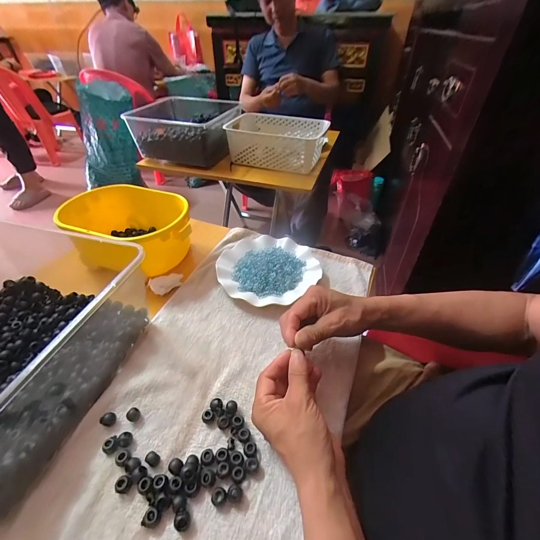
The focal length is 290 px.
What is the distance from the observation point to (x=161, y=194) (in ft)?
1.88

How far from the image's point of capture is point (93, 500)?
28.8cm

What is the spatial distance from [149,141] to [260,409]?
2.886 feet

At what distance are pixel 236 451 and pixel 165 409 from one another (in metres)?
0.11

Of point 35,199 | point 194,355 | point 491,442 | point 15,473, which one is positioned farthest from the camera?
point 35,199

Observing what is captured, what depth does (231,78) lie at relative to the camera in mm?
1692

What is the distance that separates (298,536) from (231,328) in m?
0.25

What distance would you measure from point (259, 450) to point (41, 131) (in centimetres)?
267.9

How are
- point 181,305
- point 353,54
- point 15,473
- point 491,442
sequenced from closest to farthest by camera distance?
1. point 491,442
2. point 15,473
3. point 181,305
4. point 353,54

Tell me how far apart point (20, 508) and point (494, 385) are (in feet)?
1.54

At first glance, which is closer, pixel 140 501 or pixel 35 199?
pixel 140 501

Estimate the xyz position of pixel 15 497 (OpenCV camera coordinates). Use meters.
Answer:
(-0.241, 0.215, 0.270)

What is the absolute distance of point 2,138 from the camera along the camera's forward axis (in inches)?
63.20

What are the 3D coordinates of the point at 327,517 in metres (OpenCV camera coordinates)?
(0.047, 0.203, 0.235)

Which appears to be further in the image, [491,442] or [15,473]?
[15,473]

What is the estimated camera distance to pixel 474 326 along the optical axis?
37.9cm

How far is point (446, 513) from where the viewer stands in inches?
8.87

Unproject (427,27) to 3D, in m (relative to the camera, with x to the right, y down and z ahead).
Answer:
(0.645, -0.991, 1.168)

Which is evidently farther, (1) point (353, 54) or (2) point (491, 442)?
(1) point (353, 54)

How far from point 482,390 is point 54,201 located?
2309 mm

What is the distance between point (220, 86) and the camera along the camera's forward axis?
1678mm

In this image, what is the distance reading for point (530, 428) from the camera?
0.21 m

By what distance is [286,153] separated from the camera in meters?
0.87
